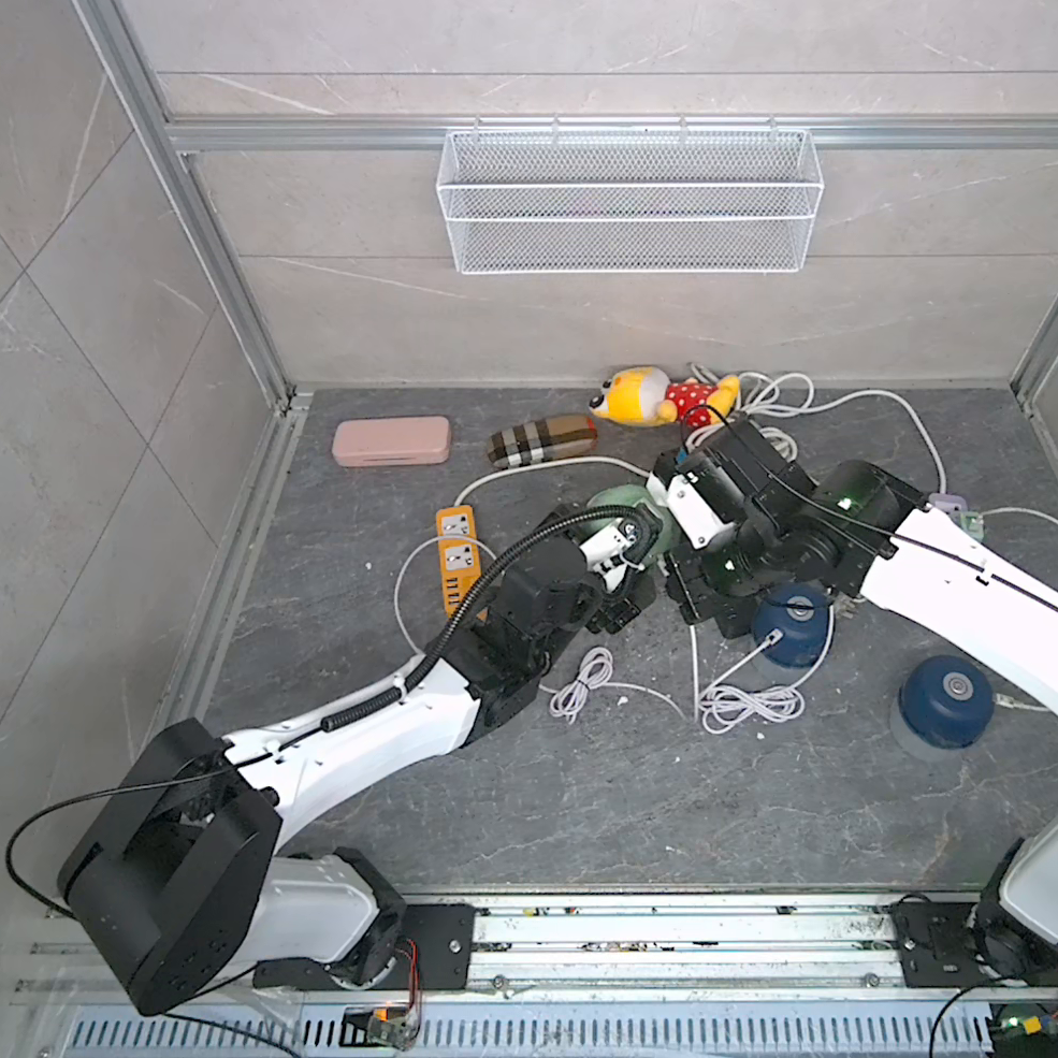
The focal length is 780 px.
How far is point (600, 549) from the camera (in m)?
0.73
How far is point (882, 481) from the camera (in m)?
0.53
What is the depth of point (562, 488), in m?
1.11
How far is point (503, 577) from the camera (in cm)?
62.2
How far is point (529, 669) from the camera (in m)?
0.64
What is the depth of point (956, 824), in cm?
83.0
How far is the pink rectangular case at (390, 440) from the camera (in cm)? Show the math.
Edges: (332, 440), (449, 440)
Physical size ≈ 17.0 cm
Size in the image = 449 - 332 = 117 px
Depth = focal length × physical size / size in the image = 780 × 17.0 / 117 = 113.3 cm
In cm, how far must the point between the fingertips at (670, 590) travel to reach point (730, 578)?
13.5
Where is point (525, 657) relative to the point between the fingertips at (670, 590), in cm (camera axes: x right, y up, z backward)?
-12.6, -3.5, 12.0
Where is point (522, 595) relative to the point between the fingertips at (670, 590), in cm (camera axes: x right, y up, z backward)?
-12.6, 2.0, 14.3
